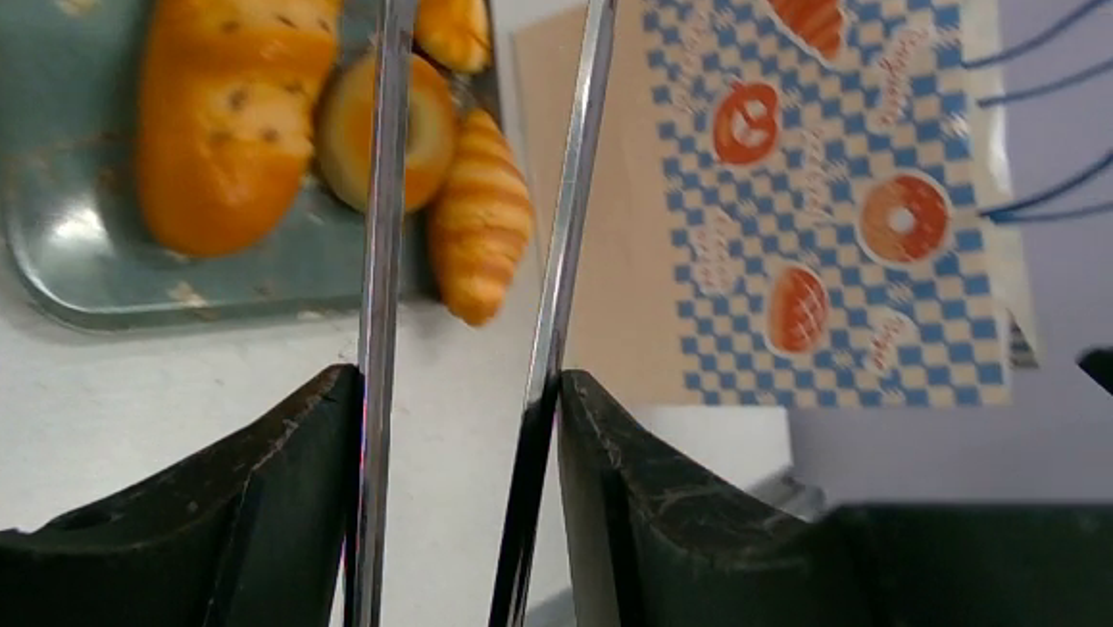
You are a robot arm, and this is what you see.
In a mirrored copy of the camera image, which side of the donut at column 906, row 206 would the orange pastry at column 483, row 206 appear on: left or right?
Right

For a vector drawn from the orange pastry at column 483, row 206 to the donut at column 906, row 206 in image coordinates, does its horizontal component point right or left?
Right

